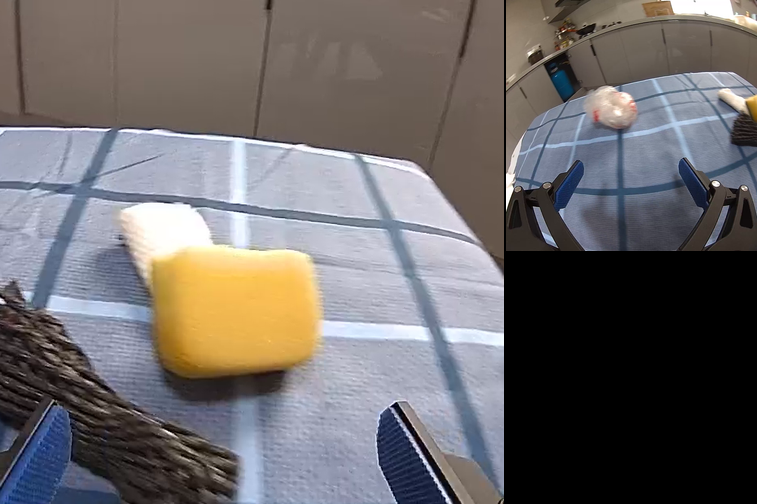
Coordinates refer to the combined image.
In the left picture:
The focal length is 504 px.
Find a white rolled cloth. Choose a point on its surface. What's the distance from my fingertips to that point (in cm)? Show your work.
Where the fingertips would meet: pixel (225, 418), depth ~ 12.9 cm
White rolled cloth: pixel (165, 226), depth ~ 27.4 cm
Forward = object depth - fingertip depth = 27.4 - 12.9 = 14.5 cm
Right of the fingertips ~ -3.2 cm
Down from the fingertips ~ -6.6 cm
Straight-line distance = sqrt(forward**2 + right**2 + down**2) = sqrt(14.5**2 + (-3.2)**2 + (-6.6)**2) = 16.2 cm
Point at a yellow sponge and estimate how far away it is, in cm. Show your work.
Pixel: (235, 307)
Edge pixels: (152, 317), (321, 303)
Size in the image = sqrt((321 - 152)**2 + (317 - 303)**2) = 170 px
True size ~ 7.4 cm
Distance = focal length * true size / size in the image = 504 * 7.4 / 170 = 21.9 cm
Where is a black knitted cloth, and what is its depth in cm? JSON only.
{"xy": [98, 406], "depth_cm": 17.2}
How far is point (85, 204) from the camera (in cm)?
32.0
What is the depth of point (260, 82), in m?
1.13
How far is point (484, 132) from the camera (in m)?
0.95
